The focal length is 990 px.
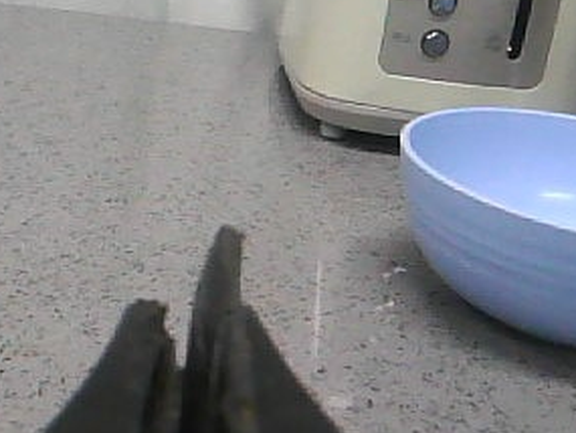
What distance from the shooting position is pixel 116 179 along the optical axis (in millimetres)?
443

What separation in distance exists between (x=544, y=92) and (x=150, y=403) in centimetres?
44.7

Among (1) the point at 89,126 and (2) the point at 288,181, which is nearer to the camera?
(2) the point at 288,181

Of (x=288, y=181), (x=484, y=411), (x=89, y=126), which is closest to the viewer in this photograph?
(x=484, y=411)

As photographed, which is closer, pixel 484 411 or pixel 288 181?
pixel 484 411

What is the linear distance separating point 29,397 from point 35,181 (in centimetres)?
16.5

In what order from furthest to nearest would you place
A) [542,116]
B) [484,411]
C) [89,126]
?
[89,126] > [542,116] > [484,411]

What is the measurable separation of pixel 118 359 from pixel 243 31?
67.1 cm

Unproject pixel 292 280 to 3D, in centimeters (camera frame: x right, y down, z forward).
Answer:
(0.1, 2.4, 37.2)

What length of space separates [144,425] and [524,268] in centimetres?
24.4

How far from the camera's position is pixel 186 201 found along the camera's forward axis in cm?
42.9

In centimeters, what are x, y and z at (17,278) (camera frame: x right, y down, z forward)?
(-9.5, 2.2, 34.3)

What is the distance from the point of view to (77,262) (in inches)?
14.19

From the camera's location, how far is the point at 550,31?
1.637 ft

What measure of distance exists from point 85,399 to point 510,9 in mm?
431

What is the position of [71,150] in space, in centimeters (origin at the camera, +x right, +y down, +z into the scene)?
(-10.4, -3.1, 46.7)

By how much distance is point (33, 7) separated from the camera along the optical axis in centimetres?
74.1

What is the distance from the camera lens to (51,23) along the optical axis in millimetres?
700

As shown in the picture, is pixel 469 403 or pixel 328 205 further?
pixel 328 205

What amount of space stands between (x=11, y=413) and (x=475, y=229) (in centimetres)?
15.4

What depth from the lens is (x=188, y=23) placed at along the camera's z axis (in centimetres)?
75.6

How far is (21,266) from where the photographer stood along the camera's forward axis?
0.352 metres

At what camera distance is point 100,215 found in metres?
0.403
